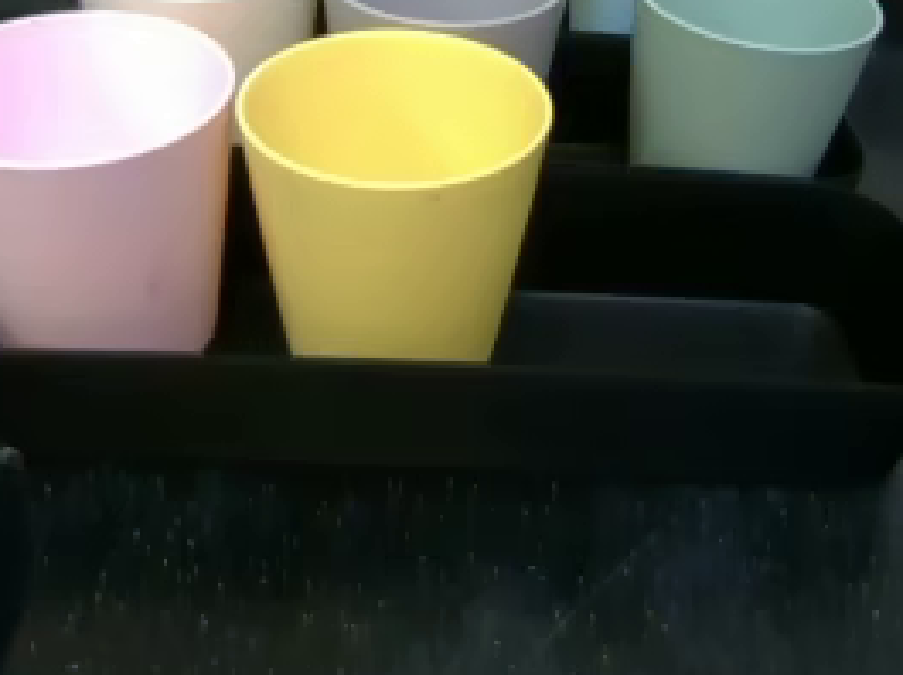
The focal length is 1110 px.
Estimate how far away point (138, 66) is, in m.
0.292
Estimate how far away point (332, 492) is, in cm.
27.8
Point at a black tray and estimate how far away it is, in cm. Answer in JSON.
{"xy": [730, 339], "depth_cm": 33.4}
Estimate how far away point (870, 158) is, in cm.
42.9
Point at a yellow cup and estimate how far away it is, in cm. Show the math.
Position in the image: (396, 117)
Endpoints: (393, 32), (393, 356)
Size in the image = 356 − 32 = 324 px
True size ≈ 8.4 cm
Distance from the camera = focal length × true size / size in the image = 1110 × 8.4 / 324 = 28.8 cm
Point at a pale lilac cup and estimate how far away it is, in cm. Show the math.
Position in the image: (63, 107)
Endpoints: (66, 15), (66, 346)
Size in the image = 346 − 15 = 331 px
True size ≈ 8.5 cm
Distance from the camera = focal length × true size / size in the image = 1110 × 8.5 / 331 = 28.5 cm
